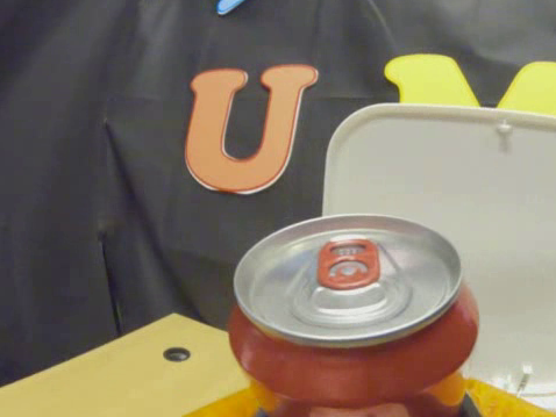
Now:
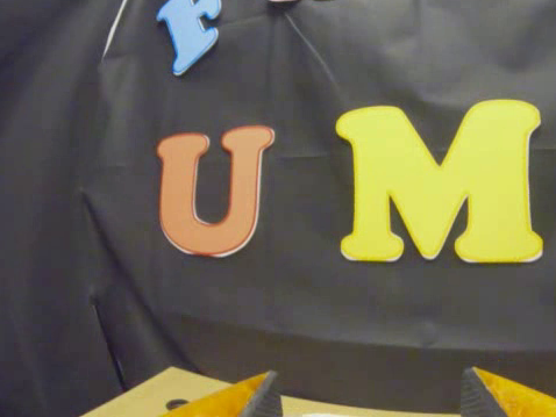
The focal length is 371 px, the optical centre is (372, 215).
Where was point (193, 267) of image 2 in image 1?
[214, 203]
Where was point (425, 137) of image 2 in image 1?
[475, 89]
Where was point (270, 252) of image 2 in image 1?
[298, 192]
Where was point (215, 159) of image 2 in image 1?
[252, 95]
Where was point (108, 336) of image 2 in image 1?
[110, 274]
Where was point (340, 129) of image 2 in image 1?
[388, 73]
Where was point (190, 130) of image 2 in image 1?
[228, 66]
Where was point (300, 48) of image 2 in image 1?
out of view
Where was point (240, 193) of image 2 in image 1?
[274, 130]
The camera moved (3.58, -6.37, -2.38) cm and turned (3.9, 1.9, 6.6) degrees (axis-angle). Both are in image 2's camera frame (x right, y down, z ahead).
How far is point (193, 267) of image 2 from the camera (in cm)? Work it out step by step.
Match in image 1: (214, 203)
Lens distortion: too large to triangulate
Depth ≈ 74.6 cm
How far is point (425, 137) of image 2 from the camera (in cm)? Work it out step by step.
Match in image 1: (475, 89)
Lens distortion: too large to triangulate
Depth ≈ 61.0 cm
